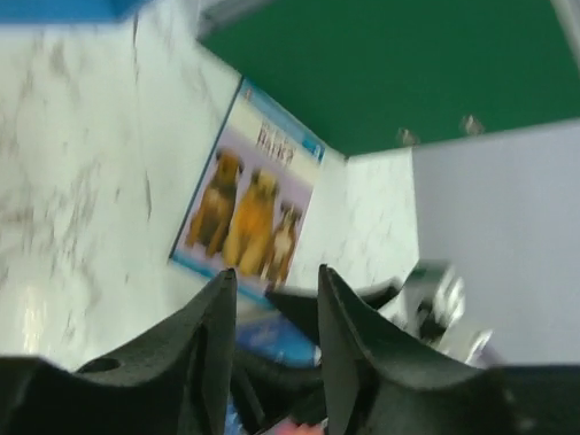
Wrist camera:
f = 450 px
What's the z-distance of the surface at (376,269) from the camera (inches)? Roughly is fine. 28 in
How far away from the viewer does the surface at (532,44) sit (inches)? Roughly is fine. 15 in
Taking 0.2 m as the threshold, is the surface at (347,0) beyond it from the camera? yes
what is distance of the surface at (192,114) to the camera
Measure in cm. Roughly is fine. 47 cm
